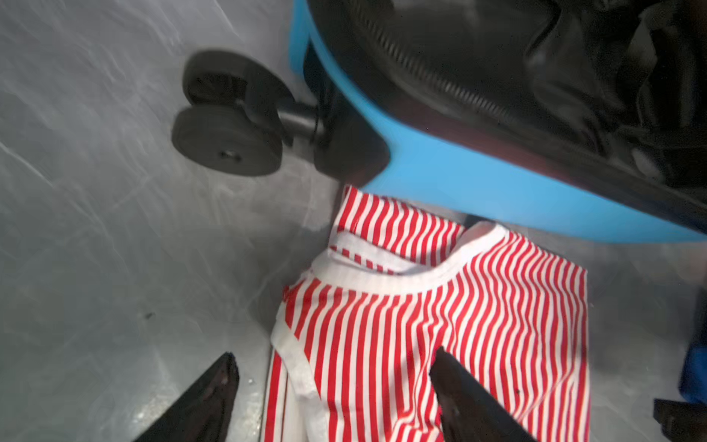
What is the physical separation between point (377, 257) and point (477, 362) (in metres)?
0.11

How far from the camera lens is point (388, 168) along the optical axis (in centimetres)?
12.9

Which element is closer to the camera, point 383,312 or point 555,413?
point 383,312

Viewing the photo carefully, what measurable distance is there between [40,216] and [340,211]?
16.8 centimetres

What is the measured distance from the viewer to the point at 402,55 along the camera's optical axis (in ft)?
0.26

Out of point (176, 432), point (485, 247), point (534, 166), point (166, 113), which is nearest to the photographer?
point (176, 432)

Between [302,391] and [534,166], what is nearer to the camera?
[534,166]

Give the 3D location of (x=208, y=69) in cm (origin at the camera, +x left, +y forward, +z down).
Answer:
(7.2, 12.2, -7.0)

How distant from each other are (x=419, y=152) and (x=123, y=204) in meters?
0.17

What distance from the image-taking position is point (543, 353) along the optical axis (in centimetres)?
22.7

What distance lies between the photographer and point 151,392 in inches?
5.14

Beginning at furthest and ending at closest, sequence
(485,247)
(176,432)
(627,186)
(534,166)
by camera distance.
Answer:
(485,247), (627,186), (534,166), (176,432)

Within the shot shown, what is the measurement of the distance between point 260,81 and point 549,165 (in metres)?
0.14

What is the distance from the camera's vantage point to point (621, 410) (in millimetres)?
259

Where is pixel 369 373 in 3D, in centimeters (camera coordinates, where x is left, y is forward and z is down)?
(-1.0, 16.9, 9.6)

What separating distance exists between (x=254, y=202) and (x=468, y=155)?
0.13 metres

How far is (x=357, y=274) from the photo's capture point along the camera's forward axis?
0.585 feet

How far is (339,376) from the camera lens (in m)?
0.16

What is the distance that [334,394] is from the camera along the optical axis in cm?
15.9

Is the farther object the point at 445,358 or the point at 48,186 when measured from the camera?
the point at 48,186

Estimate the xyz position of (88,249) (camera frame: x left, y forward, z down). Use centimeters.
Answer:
(14.6, 13.1, 1.5)

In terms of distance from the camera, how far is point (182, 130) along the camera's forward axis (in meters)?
0.12

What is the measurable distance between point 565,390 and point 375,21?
0.30 metres
